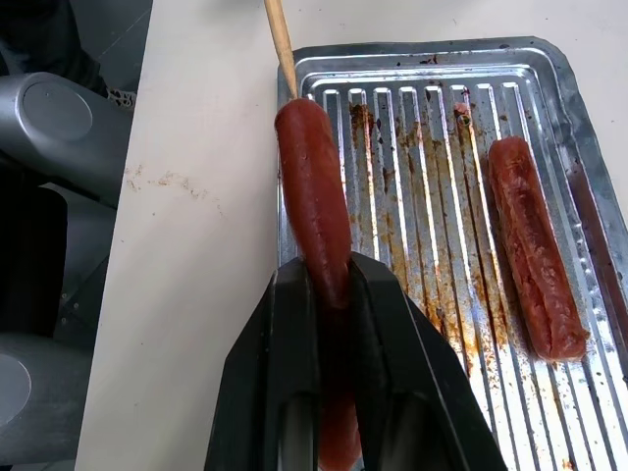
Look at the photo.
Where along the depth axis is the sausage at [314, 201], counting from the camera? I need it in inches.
about 3.5 inches

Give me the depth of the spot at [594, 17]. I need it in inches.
about 8.4 inches

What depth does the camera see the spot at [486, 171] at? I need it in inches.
about 7.1 inches

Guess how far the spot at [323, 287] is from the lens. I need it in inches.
about 3.3 inches

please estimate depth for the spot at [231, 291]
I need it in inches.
about 6.7 inches

